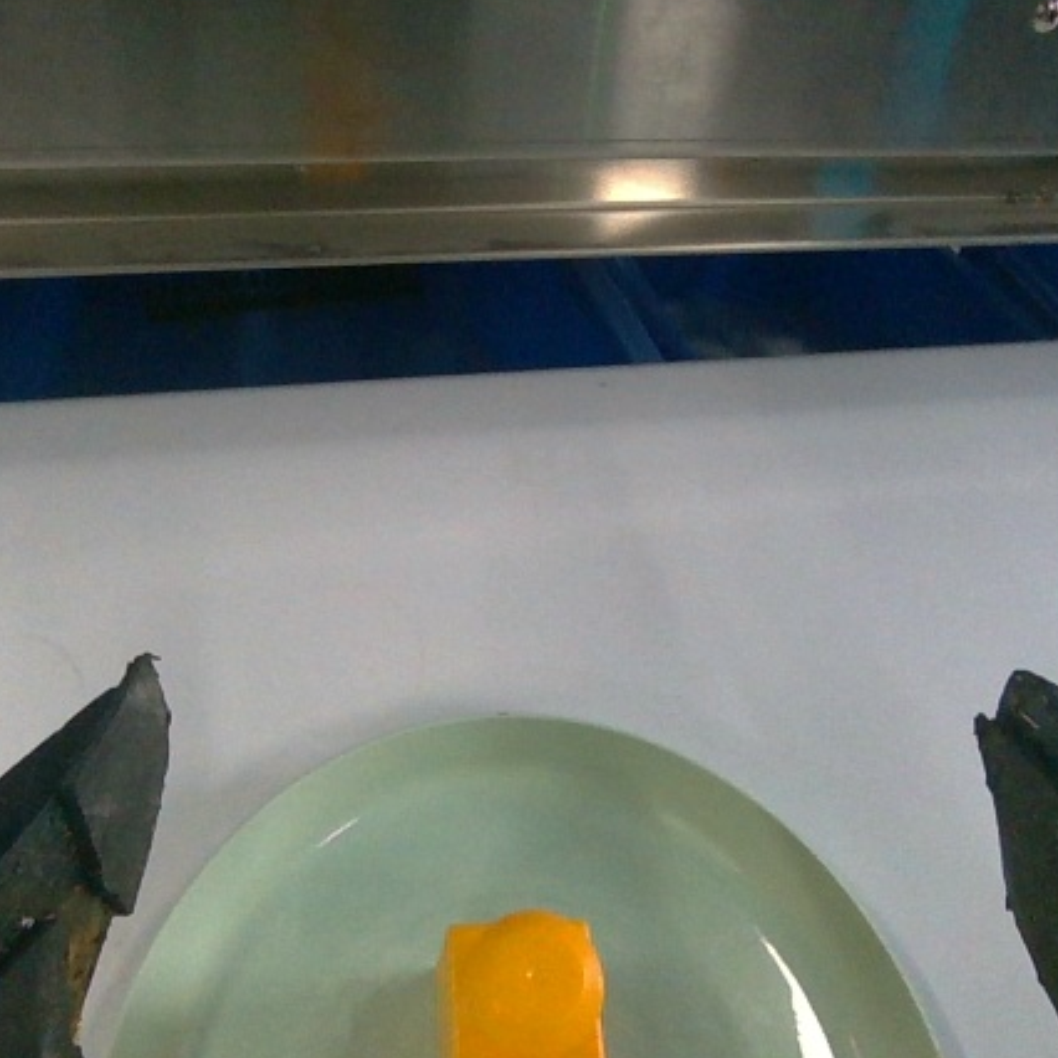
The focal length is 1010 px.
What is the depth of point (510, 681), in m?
0.30
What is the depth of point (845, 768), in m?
0.29
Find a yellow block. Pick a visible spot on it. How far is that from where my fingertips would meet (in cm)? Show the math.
Where the fingertips would meet: at (564, 726), depth ~ 10.0 cm
Yellow block: at (520, 994), depth ~ 18.9 cm
Forward = object depth - fingertip depth = 18.9 - 10.0 = 8.9 cm
Right of the fingertips ~ 0.0 cm
Down from the fingertips ~ 7.2 cm
Total distance = sqrt(forward**2 + right**2 + down**2) = sqrt(8.9**2 + 0.0**2 + 7.2**2) = 11.4 cm
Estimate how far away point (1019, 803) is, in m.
0.09
